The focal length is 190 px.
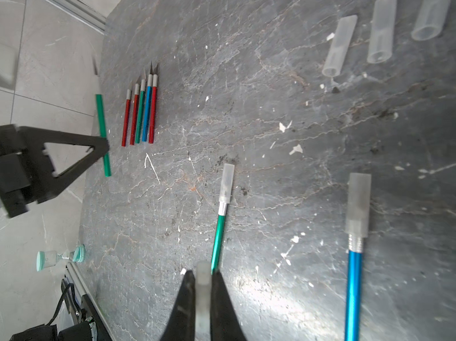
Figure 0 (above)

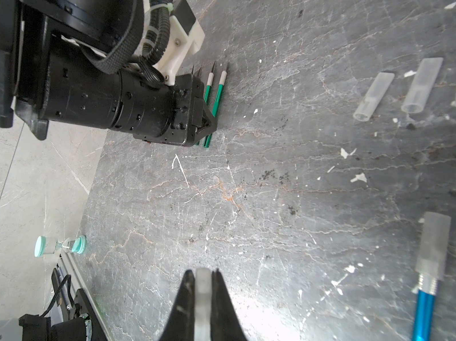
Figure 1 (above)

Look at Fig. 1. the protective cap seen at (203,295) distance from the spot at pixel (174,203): 23.7 cm
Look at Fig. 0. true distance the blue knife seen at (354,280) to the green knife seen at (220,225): 11.8 cm
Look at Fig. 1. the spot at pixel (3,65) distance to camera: 9.3 cm
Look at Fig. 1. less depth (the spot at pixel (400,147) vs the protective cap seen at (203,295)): The protective cap seen at (203,295)
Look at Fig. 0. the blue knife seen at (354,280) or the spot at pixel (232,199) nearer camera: The blue knife seen at (354,280)
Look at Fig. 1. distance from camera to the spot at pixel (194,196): 28.7 cm
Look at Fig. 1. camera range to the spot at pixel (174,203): 30.7 cm
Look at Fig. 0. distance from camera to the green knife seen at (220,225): 21.2 cm
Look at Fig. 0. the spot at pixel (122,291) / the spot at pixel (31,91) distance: 57.3 cm
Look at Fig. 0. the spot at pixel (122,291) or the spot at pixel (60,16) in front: The spot at pixel (122,291)
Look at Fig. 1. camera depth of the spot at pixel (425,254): 15.5 cm
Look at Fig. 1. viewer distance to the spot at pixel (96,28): 11.6 cm
